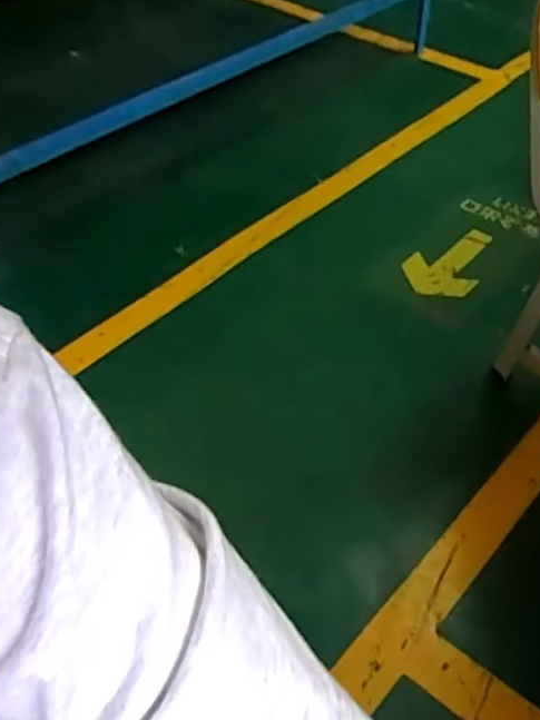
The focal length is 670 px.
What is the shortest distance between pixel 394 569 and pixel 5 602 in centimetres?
106.8

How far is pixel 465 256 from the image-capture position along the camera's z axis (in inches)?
68.99

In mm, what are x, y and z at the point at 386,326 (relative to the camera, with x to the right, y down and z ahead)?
(272, -74, 1538)

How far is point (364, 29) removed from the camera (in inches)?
102.35

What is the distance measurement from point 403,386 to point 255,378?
322 millimetres

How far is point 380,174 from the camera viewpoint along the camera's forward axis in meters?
2.045

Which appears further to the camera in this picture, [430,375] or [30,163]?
[30,163]

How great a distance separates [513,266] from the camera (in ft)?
5.624

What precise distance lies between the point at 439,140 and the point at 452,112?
0.594ft

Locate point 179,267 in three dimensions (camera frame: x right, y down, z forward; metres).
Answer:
(-0.230, -0.238, 1.797)

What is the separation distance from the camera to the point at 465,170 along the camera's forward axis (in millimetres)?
2028

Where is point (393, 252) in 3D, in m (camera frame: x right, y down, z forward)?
(0.324, -0.275, 1.742)

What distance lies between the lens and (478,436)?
133.0 cm

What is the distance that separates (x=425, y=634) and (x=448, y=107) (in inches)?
73.79

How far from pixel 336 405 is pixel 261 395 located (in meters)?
0.164

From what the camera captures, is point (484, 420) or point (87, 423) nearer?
point (87, 423)

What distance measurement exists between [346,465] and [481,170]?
111.0 cm

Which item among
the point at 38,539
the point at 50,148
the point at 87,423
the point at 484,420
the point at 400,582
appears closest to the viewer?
the point at 38,539

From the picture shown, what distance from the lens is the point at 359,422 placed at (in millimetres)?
1406

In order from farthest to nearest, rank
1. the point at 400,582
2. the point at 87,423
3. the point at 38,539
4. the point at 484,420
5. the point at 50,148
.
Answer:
the point at 50,148 > the point at 484,420 > the point at 400,582 > the point at 87,423 > the point at 38,539

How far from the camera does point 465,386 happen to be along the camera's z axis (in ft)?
4.649

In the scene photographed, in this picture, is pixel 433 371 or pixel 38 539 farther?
pixel 433 371

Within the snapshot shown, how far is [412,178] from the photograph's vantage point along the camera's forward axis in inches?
80.49
